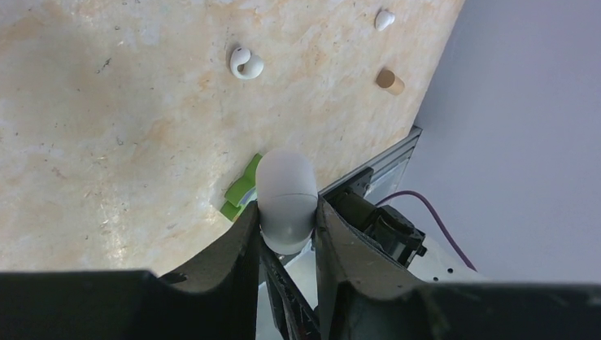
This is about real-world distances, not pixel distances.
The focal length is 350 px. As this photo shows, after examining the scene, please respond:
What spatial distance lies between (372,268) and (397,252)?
435 millimetres

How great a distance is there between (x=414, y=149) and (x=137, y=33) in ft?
2.31

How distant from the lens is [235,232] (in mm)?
108

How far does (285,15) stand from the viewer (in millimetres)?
279

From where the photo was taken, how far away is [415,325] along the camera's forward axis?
1.67 inches

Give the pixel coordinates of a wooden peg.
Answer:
(389, 81)

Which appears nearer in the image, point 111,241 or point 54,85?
point 54,85

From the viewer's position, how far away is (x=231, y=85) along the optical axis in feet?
0.90

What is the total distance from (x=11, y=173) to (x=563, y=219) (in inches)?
31.70

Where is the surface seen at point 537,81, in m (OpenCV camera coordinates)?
(0.406, -0.151, 0.607)

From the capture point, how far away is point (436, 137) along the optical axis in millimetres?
758

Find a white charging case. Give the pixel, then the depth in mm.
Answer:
[285, 189], 133 mm

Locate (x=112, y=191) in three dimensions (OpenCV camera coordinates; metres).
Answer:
(-0.130, 0.015, 0.238)

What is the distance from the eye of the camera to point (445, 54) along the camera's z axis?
683 mm

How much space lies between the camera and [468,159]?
0.73m

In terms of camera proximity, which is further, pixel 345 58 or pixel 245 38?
pixel 345 58

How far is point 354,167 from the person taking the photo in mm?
586

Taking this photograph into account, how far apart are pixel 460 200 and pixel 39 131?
0.78 meters

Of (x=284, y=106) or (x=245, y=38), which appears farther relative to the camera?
(x=284, y=106)
